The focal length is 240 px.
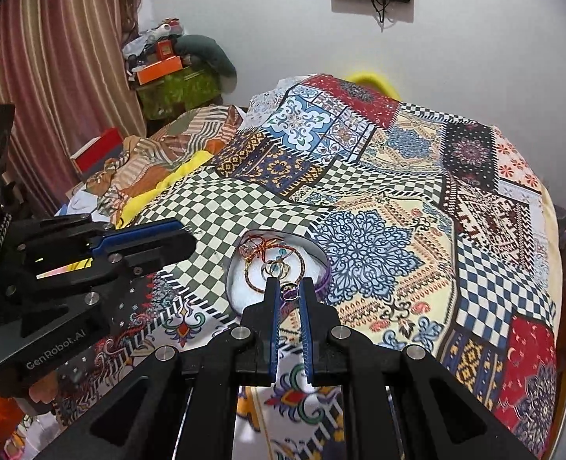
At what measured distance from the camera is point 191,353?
71 mm

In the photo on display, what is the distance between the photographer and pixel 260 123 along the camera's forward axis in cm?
50.2

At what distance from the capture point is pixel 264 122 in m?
0.459

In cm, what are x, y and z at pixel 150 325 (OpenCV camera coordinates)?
(-14.4, 10.4, 22.1)

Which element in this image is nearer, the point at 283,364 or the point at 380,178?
the point at 283,364

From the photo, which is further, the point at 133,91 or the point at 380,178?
the point at 133,91

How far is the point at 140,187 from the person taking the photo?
65.0 centimetres

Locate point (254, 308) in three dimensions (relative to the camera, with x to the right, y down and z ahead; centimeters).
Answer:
(-1.2, 3.2, 9.6)

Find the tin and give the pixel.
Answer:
[277,270]

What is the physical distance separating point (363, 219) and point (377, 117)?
1.268ft

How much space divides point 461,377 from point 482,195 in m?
0.391

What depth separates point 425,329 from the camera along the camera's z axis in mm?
164

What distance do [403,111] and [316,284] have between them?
1.960ft

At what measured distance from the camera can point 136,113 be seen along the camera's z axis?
4.521 ft

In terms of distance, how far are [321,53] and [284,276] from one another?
1337 mm

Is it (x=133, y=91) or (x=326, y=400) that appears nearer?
(x=326, y=400)

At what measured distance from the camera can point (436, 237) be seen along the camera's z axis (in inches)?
9.18

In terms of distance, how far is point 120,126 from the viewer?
1350 millimetres

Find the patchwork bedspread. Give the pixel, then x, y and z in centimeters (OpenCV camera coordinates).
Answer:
(370, 241), at (9.9, 1.3, 26.1)

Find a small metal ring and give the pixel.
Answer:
(290, 294)
